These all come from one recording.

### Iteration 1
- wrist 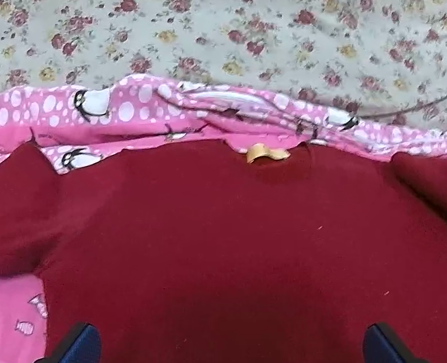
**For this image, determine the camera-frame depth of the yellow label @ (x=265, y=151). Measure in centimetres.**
~35.4 cm.

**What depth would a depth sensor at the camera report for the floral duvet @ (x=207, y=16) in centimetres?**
~41.1 cm.

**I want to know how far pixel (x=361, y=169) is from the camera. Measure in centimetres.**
~33.1 cm.

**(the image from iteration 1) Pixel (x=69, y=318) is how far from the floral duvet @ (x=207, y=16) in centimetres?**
~41.1 cm.

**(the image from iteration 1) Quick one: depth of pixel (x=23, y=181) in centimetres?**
~23.4 cm.


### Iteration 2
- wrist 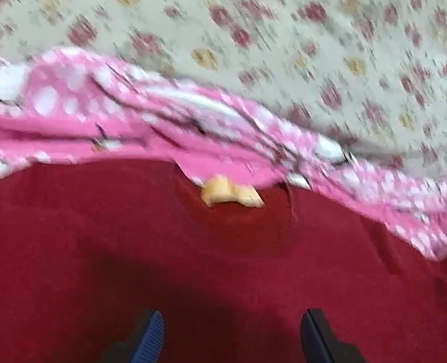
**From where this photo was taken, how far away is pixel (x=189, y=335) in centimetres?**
~13.9 cm.

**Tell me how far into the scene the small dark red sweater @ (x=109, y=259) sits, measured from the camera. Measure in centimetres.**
~16.4 cm.

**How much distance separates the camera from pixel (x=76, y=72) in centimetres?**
~22.8 cm.

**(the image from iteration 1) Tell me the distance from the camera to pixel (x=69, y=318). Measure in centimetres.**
~15.6 cm.

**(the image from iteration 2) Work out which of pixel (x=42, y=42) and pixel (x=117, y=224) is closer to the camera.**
Pixel (x=117, y=224).

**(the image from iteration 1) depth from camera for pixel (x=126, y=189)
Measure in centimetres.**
~27.9 cm.

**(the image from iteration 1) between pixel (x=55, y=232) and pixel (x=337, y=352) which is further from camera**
Pixel (x=55, y=232).

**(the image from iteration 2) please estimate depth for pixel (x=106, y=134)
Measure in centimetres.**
~25.6 cm.

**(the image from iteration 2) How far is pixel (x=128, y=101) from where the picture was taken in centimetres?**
~25.4 cm.

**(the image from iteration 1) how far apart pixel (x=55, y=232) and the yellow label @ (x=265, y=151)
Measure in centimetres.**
~23.5 cm.

